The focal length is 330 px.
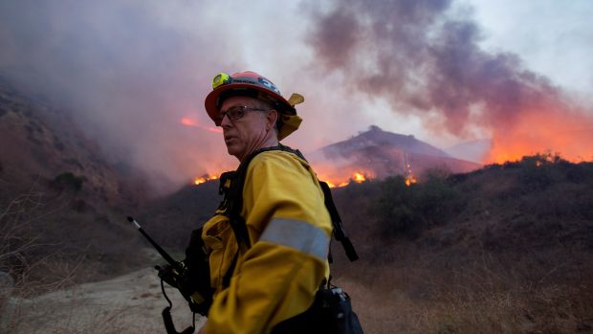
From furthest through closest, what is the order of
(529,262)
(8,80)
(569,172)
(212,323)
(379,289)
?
(8,80)
(569,172)
(379,289)
(529,262)
(212,323)

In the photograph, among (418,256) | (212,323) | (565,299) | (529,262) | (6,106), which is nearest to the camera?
(212,323)

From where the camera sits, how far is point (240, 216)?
4.52 ft

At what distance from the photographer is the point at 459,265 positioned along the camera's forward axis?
9.77 metres

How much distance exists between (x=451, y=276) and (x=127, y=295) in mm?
9750

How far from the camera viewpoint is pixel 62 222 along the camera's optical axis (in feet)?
57.1

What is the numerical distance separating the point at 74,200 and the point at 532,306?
2625cm

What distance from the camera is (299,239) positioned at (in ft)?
3.52

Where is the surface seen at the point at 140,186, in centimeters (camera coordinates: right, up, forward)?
(-1774, -217, 3781)

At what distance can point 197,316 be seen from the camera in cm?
956

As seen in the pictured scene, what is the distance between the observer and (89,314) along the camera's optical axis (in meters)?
6.27

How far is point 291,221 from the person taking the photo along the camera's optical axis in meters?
1.11

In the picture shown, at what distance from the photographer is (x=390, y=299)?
9.09 metres

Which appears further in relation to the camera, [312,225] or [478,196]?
[478,196]

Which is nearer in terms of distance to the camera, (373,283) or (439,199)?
(373,283)

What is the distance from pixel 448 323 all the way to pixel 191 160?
44.8m

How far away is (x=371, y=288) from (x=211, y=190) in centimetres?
2770

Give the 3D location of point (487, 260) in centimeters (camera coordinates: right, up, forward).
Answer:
(551, -271, 962)

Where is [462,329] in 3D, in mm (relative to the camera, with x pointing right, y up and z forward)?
(2441, -2392, 4902)

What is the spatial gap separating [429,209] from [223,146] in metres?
38.2

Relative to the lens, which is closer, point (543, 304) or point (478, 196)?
point (543, 304)

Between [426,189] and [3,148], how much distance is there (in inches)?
1128

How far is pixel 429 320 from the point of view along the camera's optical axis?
585cm
